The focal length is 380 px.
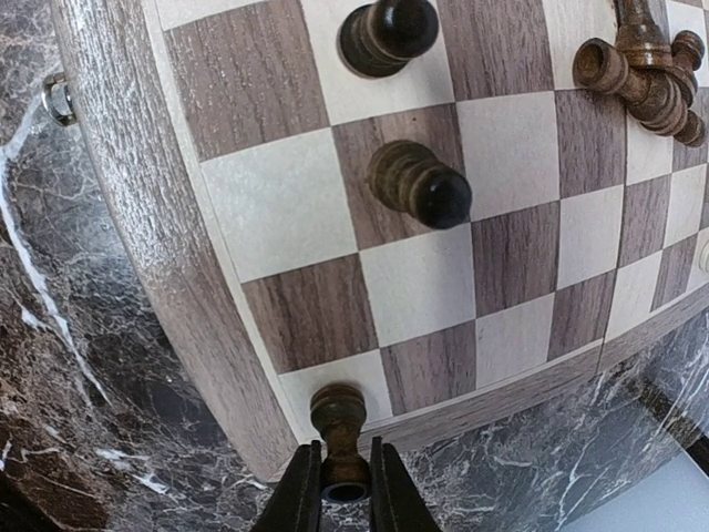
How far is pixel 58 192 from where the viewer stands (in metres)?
0.09

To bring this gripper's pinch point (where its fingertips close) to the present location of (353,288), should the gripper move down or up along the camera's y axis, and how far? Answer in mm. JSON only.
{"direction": "up", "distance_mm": 46}

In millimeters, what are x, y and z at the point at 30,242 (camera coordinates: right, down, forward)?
(-105, -8, 97)

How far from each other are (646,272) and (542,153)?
0.08m

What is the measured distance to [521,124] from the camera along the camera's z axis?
0.275 ft

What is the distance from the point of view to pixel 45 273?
103 mm

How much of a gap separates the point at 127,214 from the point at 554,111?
109 millimetres

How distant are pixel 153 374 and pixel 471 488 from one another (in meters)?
0.19

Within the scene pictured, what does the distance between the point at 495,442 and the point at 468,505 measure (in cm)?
7.1

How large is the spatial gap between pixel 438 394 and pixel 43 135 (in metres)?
0.15

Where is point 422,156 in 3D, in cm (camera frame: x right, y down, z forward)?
(1.5, -2.2, 7.2)

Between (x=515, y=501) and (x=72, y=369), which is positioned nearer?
(x=72, y=369)

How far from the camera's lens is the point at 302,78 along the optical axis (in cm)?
7.3

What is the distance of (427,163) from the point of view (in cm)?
6.6

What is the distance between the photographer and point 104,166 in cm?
7.3

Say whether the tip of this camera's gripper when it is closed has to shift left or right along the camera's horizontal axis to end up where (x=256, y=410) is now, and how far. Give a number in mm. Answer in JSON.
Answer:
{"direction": "left", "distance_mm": 27}

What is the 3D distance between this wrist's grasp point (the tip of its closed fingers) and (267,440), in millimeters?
34

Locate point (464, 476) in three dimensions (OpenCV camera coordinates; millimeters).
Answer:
(70, 121, 190)

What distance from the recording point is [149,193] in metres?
0.08

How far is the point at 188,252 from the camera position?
85mm

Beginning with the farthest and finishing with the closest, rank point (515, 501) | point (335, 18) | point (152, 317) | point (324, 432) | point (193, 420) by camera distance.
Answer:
point (515, 501)
point (193, 420)
point (152, 317)
point (324, 432)
point (335, 18)

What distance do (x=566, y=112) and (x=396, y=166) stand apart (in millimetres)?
54

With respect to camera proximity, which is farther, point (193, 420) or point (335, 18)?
point (193, 420)

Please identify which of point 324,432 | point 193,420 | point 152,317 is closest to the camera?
point 324,432

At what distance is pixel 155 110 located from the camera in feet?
0.23

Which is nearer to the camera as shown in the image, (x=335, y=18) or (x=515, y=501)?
(x=335, y=18)

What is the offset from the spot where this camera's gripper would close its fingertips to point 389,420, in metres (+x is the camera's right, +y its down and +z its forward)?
(0.015, -0.001, 0.026)
